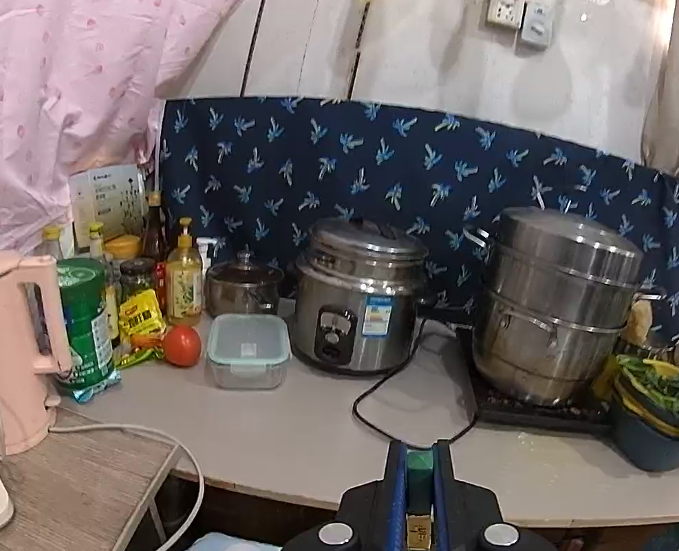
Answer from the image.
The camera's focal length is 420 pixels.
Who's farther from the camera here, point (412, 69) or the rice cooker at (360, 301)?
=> Point (412, 69) lies farther out.
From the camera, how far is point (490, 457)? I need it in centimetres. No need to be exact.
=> 59 centimetres, roughly.
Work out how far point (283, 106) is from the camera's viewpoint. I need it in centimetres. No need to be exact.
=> Roughly 94 centimetres.
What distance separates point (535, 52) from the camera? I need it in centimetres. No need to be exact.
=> Its depth is about 92 centimetres.
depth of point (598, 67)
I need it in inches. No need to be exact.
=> Close to 35 inches.
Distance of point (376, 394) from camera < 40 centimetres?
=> no
